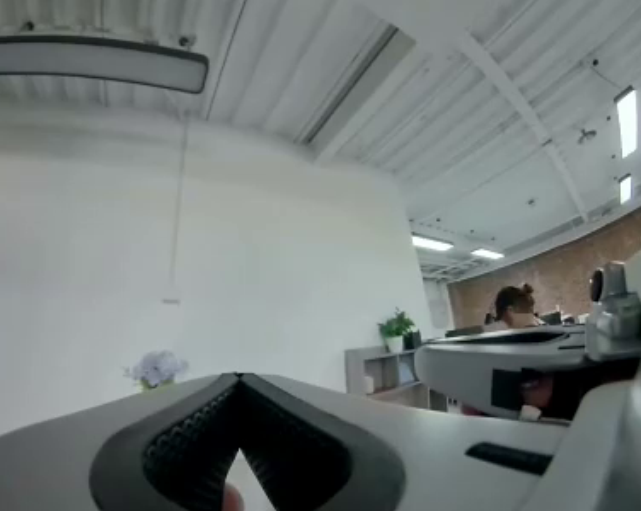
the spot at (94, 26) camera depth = 690 millimeters
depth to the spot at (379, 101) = 1494 millimeters
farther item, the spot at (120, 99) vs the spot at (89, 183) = the spot at (120, 99)
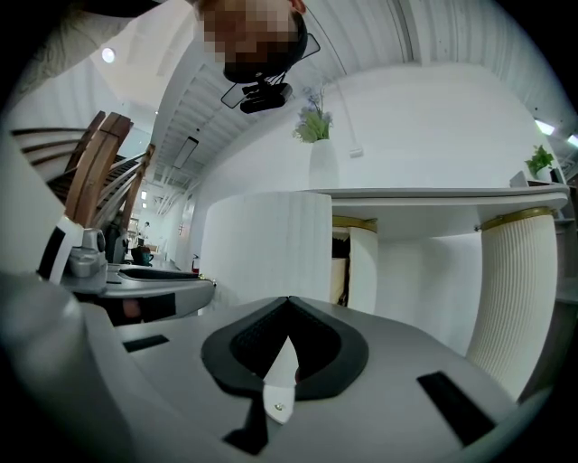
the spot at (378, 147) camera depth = 730 millimeters
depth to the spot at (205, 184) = 2436 millimeters
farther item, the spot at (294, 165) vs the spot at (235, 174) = the spot at (235, 174)
